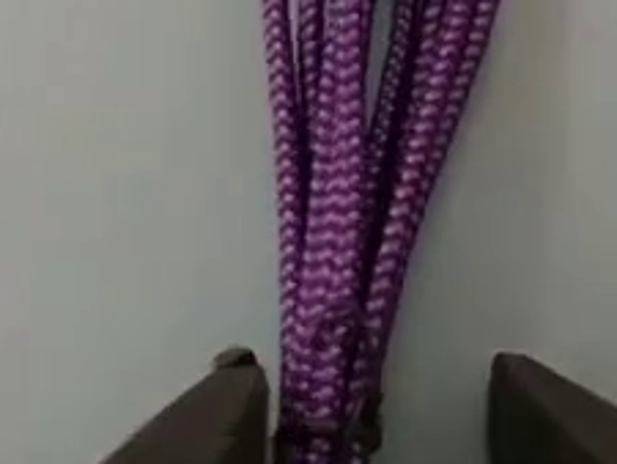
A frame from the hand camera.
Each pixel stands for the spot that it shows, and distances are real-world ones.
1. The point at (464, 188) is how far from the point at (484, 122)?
about 1 cm
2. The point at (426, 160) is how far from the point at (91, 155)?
about 5 cm
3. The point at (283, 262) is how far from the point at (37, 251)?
about 4 cm
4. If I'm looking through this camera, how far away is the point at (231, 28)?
about 13 cm
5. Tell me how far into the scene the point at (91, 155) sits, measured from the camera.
about 13 cm
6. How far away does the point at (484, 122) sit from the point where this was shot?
about 12 cm
